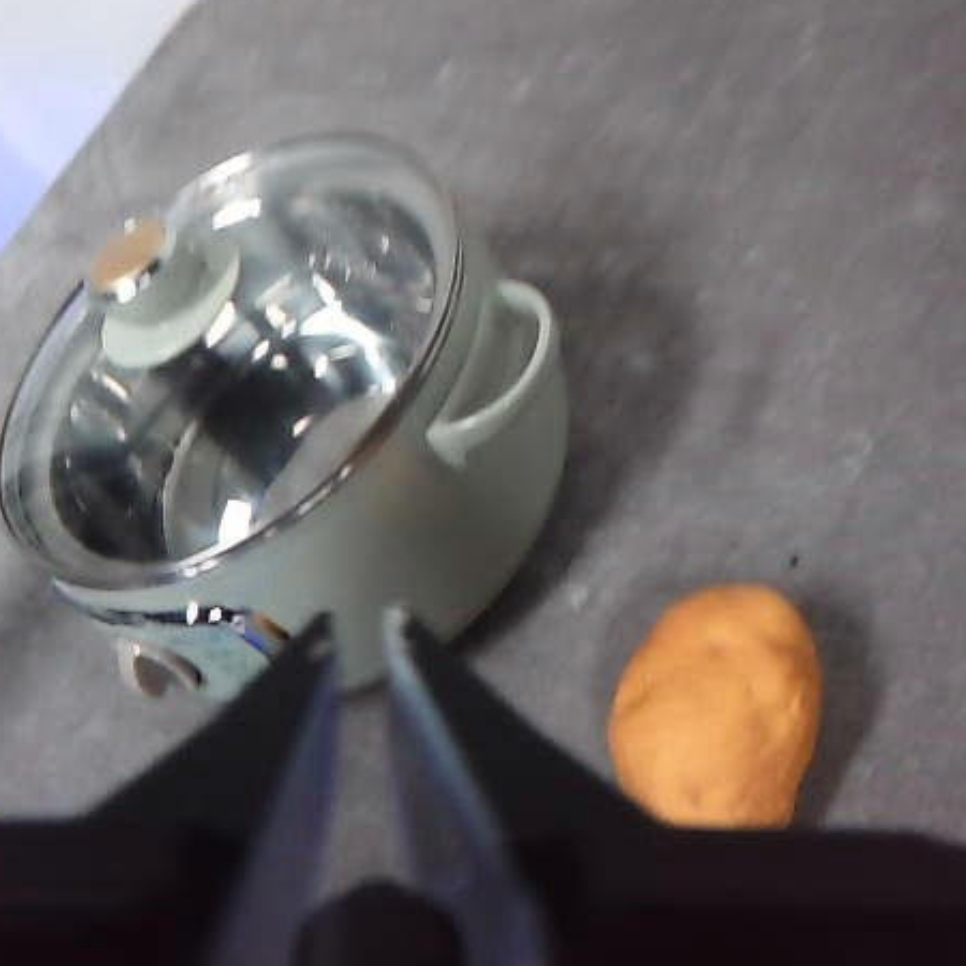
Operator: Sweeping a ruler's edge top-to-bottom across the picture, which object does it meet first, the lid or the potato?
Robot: The lid.
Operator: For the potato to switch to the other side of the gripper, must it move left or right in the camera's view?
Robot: Left.
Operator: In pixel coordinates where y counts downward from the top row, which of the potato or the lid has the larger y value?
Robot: The potato.
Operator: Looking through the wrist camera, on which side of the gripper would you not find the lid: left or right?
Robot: Right.
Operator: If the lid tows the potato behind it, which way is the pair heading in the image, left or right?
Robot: Left.
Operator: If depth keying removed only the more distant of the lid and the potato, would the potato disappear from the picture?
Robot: No.
